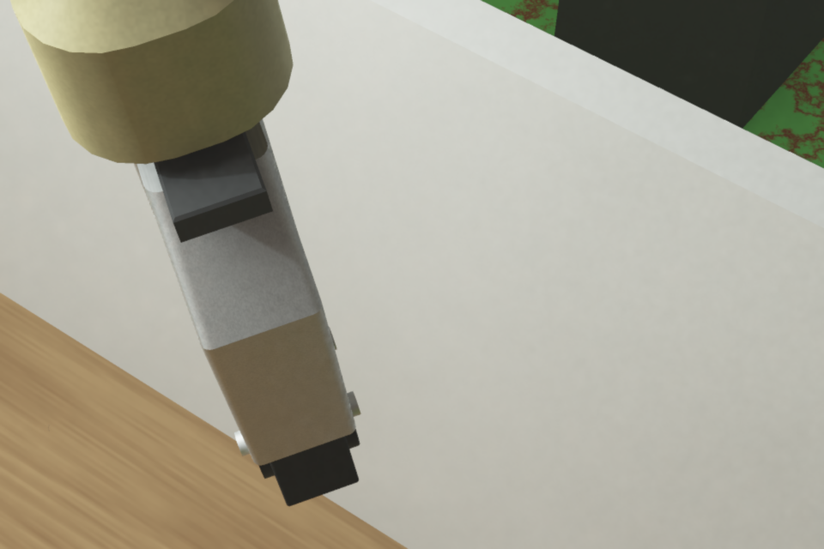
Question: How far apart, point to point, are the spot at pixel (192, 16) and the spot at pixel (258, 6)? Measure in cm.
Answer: 1.2 cm.

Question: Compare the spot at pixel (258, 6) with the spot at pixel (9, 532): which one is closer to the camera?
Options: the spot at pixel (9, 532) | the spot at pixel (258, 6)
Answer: the spot at pixel (258, 6)

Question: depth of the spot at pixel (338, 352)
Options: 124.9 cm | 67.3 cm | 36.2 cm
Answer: 67.3 cm

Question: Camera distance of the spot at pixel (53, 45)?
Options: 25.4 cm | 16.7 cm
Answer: 25.4 cm

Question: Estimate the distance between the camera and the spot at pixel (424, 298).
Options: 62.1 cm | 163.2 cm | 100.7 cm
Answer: 62.1 cm

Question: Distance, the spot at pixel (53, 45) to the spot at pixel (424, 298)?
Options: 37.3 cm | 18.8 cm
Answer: 37.3 cm

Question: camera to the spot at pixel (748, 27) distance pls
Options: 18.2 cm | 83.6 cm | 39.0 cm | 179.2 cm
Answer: 179.2 cm

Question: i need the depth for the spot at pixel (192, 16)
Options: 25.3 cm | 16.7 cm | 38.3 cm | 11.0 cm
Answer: 25.3 cm

